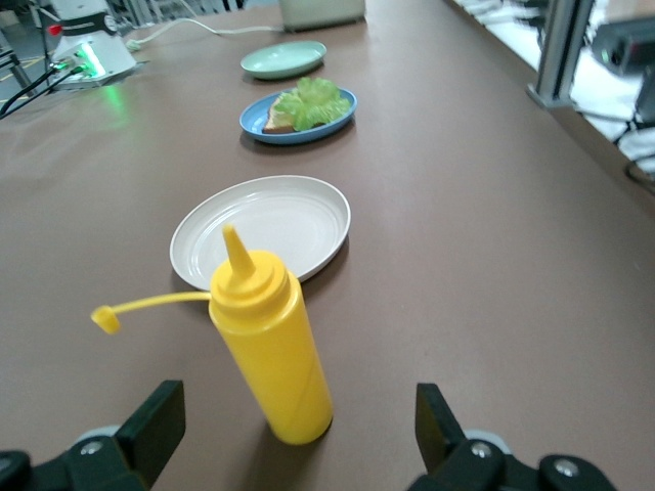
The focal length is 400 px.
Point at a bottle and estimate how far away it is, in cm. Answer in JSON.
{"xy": [258, 312], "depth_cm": 17.9}
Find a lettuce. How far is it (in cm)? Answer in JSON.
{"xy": [314, 102], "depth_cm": 63.5}
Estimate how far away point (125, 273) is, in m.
0.439
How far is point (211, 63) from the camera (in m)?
1.043
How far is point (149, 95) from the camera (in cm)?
91.0
